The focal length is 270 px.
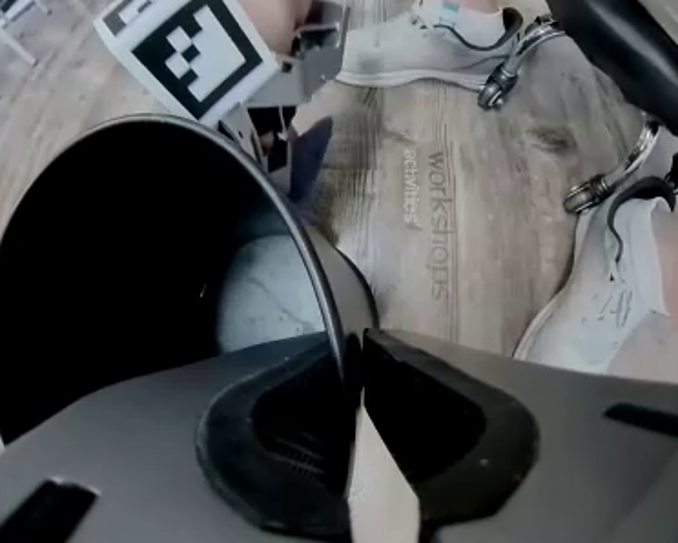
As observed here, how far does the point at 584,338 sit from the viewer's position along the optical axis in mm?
218

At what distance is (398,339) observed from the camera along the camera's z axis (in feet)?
0.343

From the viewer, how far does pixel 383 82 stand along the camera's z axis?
0.340 metres

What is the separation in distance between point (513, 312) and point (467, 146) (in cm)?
22.2

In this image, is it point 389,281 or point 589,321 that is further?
point 389,281

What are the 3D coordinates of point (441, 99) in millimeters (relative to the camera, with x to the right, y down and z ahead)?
(153, -247, 331)

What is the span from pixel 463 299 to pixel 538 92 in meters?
0.350

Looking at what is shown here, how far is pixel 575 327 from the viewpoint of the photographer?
0.224m

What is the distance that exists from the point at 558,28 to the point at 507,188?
0.214 meters

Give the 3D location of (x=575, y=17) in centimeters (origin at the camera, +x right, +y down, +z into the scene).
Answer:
(22.0, -21.7, 12.7)

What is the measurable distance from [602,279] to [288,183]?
311 millimetres

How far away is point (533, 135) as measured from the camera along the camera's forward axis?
30.5 cm

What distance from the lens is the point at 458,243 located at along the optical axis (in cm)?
31.3

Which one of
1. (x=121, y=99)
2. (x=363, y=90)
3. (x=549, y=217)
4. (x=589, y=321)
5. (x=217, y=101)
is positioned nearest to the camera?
(x=217, y=101)

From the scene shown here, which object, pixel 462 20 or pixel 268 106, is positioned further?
pixel 462 20

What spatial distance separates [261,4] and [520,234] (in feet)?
1.168

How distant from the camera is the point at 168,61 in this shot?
0.095m

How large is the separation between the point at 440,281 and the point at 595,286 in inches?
6.46

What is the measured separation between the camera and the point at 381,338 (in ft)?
0.351

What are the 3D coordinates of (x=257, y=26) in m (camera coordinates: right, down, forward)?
(-0.057, -0.153, 0.128)

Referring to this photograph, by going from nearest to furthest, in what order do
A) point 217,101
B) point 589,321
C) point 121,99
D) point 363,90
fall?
point 217,101, point 589,321, point 363,90, point 121,99

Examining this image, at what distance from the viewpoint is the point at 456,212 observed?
1.038 ft

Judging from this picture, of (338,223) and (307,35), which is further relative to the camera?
(338,223)
